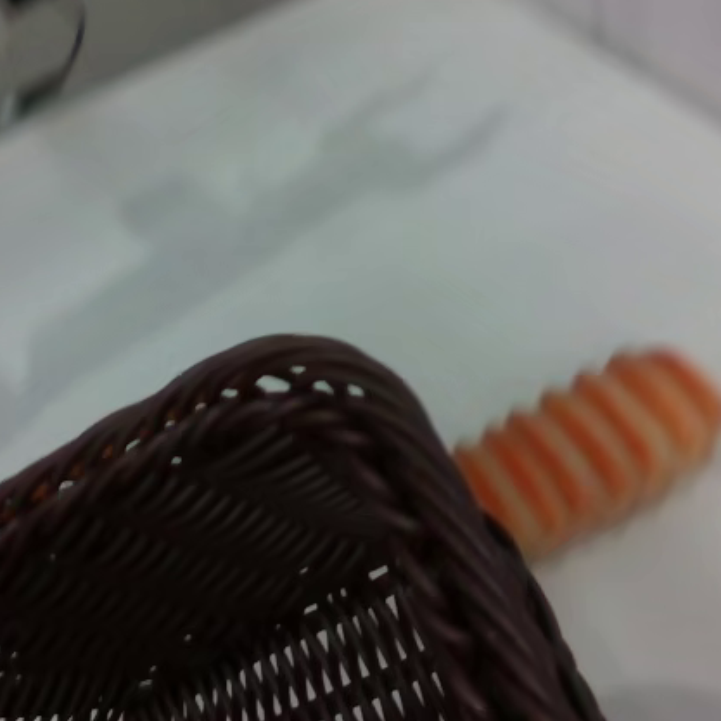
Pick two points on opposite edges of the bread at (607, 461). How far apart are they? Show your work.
True size ≈ 6.0 cm
Endpoints: (565, 386), (635, 511)
Size in pixels = √((635 - 565)² + (511 - 386)²) = 143 px
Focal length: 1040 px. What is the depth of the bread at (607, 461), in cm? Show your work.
Distance = focal length × true size / size in pixels = 1040 × 6.0 / 143 = 43.6 cm
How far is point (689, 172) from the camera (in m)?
0.590
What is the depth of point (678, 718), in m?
0.403
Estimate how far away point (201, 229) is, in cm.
65.3
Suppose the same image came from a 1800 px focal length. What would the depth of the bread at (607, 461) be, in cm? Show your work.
Distance = focal length × true size / size in pixels = 1800 × 6.0 / 143 = 75.5 cm
